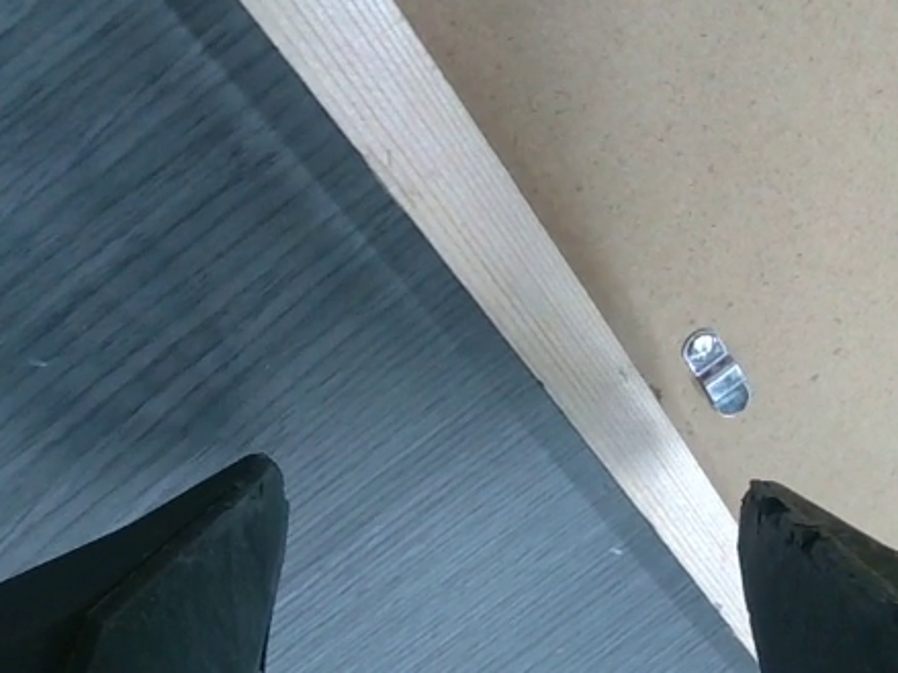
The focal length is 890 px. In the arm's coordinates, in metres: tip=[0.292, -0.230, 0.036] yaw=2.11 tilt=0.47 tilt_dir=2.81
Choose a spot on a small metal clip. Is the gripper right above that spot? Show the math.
Small metal clip: pixel (708, 359)
Going straight down, the gripper lands at: (466, 409)
Error right in the picture ≈ 0.048 m
Error up in the picture ≈ 0.005 m
Picture right, in the arm's axes = (cos(yaw), sin(yaw)) = (cos(2.11), sin(2.11)) = (-0.513, 0.858)
Picture up, in the arm's axes = (-sin(yaw), cos(yaw)) = (-0.858, -0.513)
Move = error right · picture right + error up · picture up = 0.048 · (-0.513, 0.858) + 0.005 · (-0.858, -0.513) = (-0.029, 0.039) m
New position = tip + move = (0.292, -0.230) + (-0.029, 0.039) = (0.263, -0.191) m
Length of the move = √((-0.029)² + 0.039²) = 0.049 m
Lined up (within 0.02 m)? 0.049 ≥ 0.02, so no
